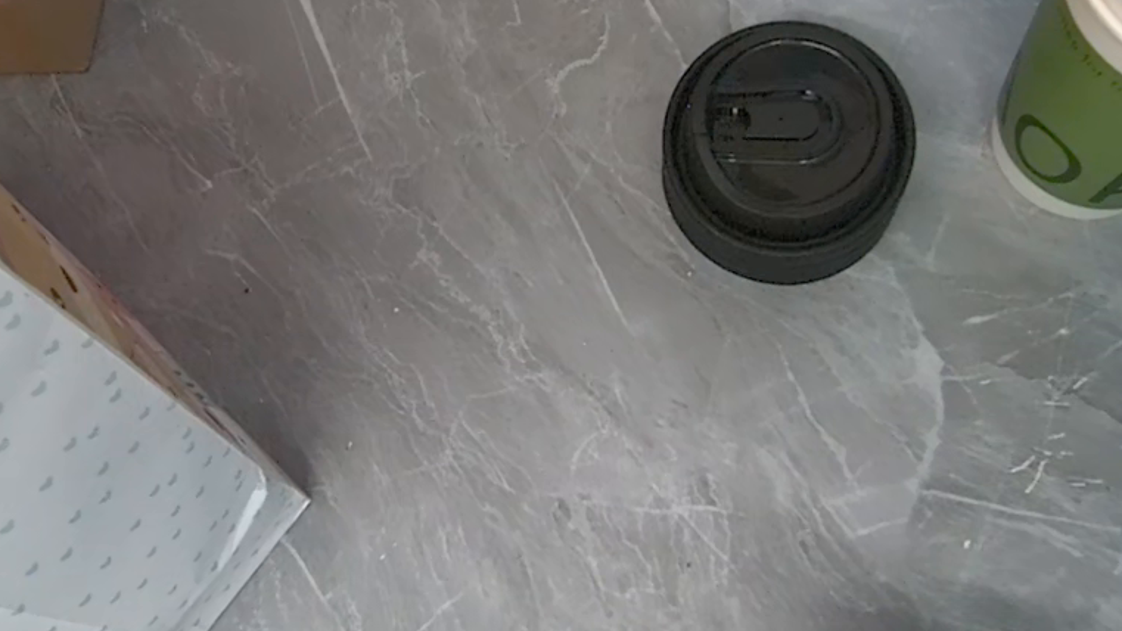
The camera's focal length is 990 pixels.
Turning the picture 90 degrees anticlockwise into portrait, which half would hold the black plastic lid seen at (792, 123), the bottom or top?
top

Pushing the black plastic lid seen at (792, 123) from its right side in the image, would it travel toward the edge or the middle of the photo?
the middle

